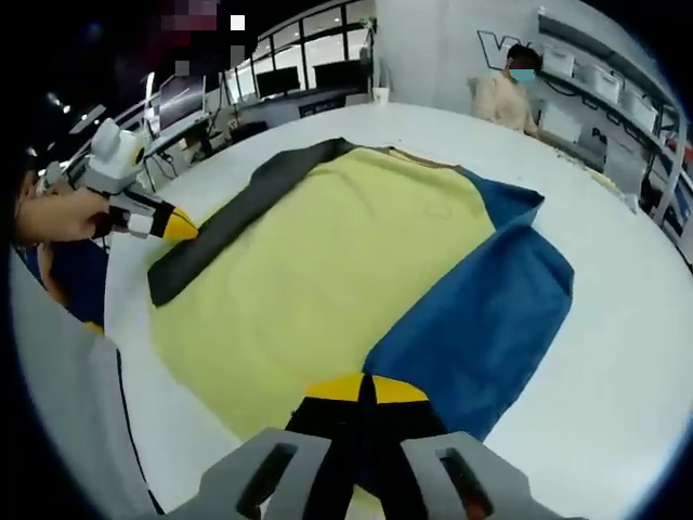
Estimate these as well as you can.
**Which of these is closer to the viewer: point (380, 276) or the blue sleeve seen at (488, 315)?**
blue sleeve seen at (488, 315)

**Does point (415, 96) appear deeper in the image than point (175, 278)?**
Yes.

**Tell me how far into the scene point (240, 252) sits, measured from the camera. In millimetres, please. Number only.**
211

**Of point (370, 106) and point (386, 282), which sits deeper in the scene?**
point (370, 106)

